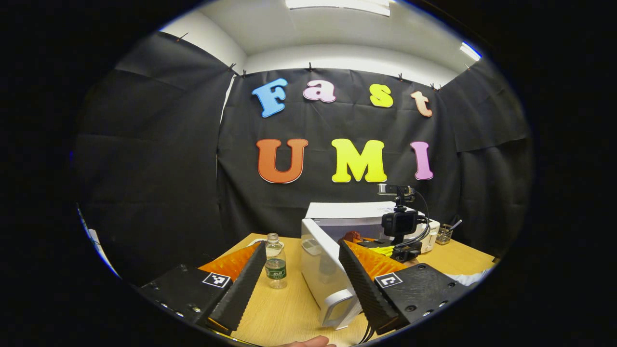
the spot at (197, 107) or the spot at (221, 125) nearer camera = the spot at (197, 107)
point-to-point distance the spot at (197, 107)–the spot at (308, 97) = 74.1 centimeters
Euclidean distance the spot at (368, 149) to the spot at (221, 125) = 99.9 centimeters
distance camera to the spot at (324, 171) = 85.3 centimeters
depth to the spot at (368, 149) = 84.1 centimeters
the spot at (308, 97) camera distance = 89.0 centimeters
the spot at (324, 171) ↔ the spot at (303, 79) distance = 77.8 centimeters
